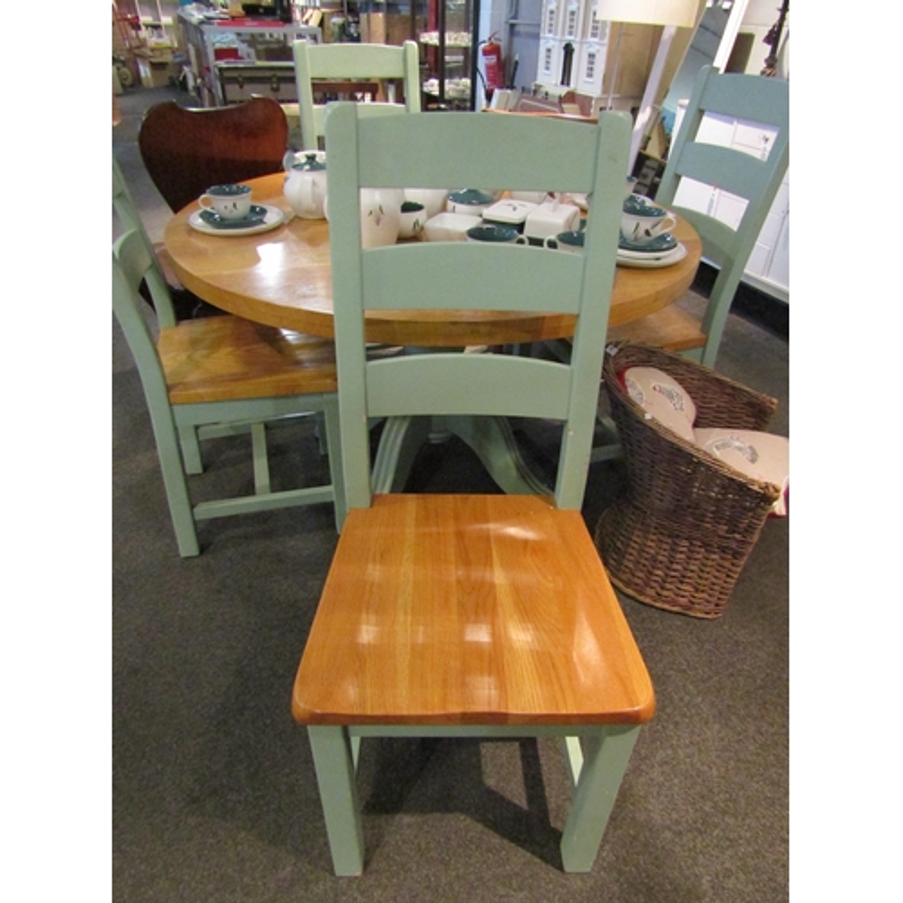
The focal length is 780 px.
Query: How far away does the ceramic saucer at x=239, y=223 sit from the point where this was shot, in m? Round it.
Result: Roughly 1.8 meters.
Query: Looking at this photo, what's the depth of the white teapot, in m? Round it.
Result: Around 1.8 meters.
